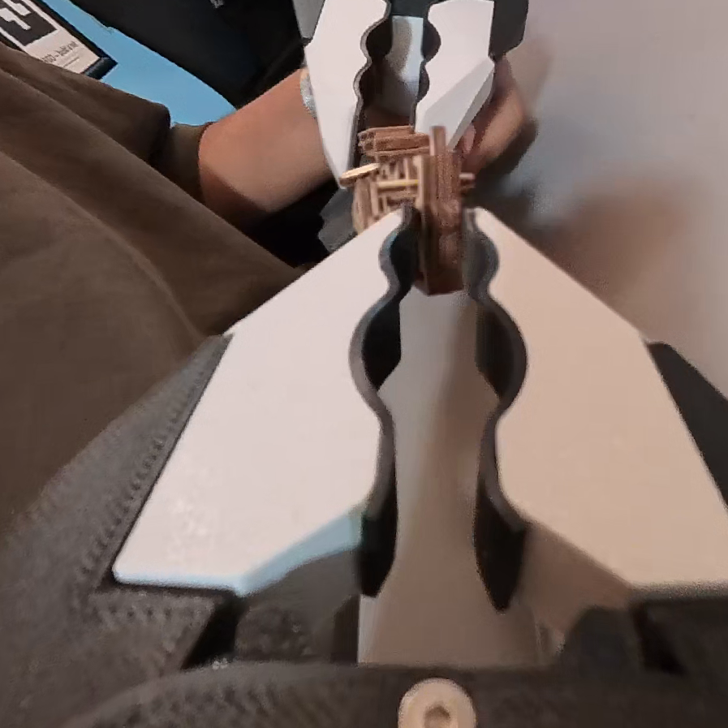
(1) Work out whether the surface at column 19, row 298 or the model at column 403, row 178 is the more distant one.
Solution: The surface at column 19, row 298.
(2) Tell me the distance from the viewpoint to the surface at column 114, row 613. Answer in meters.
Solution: Around 0.068 m.
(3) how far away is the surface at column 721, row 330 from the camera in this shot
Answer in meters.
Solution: Around 0.173 m.
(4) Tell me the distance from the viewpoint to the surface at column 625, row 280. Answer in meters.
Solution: Around 0.211 m.
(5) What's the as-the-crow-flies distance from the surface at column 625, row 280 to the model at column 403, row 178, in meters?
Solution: Around 0.096 m.
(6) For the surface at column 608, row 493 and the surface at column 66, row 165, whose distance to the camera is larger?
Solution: The surface at column 66, row 165.
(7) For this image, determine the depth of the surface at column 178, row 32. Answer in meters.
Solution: Around 1.242 m.
